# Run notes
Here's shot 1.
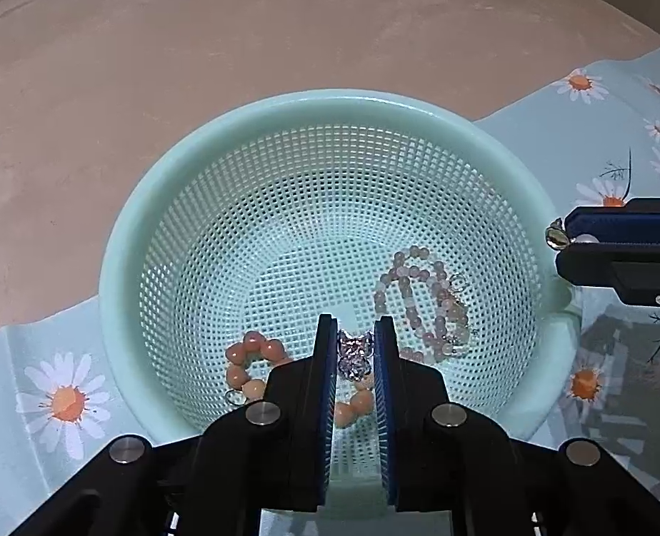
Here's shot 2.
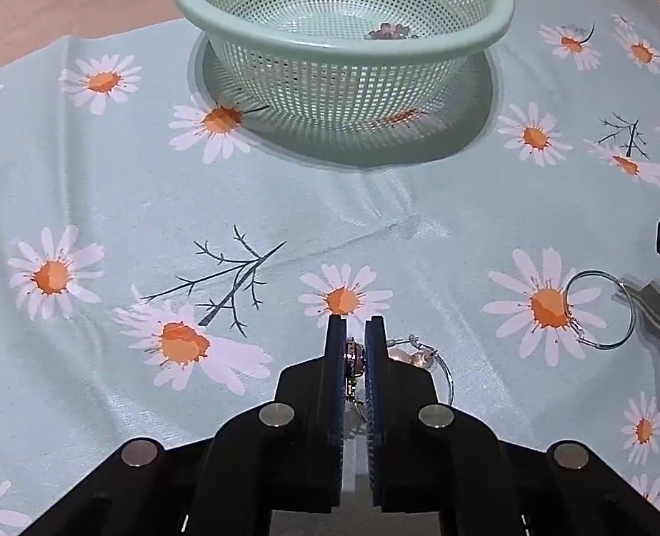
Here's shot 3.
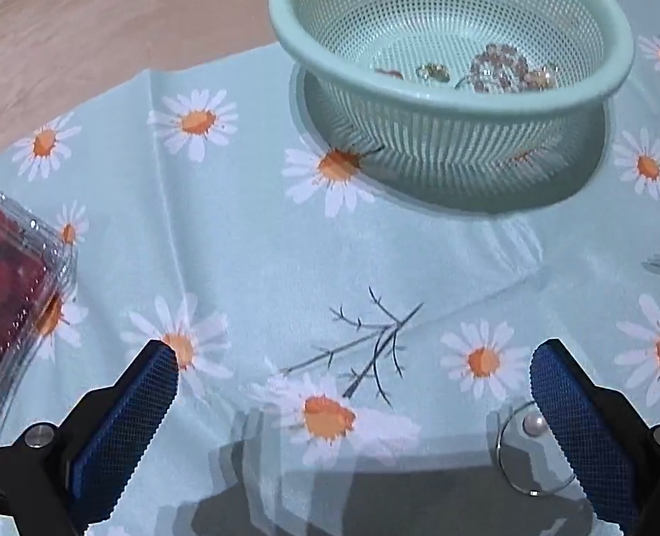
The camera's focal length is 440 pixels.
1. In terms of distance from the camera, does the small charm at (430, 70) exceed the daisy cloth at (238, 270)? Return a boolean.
True
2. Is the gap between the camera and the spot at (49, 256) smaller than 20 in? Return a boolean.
True
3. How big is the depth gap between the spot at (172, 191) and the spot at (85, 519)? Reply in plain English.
That's about 6.7 in.
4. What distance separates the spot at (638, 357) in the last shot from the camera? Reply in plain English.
Roughly 6.8 in from the viewpoint.
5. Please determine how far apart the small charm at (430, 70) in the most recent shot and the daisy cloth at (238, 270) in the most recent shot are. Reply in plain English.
I'd say 7.1 in.
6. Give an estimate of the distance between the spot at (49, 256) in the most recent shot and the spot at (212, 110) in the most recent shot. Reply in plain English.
Looks like 5.4 in.
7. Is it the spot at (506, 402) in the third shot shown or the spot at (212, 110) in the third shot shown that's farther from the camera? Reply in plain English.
The spot at (212, 110) in the third shot shown is further away.
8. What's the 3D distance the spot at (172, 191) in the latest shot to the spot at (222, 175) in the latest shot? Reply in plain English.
Around 1.2 in.
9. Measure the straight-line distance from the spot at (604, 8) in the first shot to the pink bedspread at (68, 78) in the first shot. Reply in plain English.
About 28.8 in apart.
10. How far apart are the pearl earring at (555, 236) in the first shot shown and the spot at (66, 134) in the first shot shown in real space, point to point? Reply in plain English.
About 14.9 in, straight-line.
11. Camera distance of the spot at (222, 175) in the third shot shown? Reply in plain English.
Close to 9.4 in.
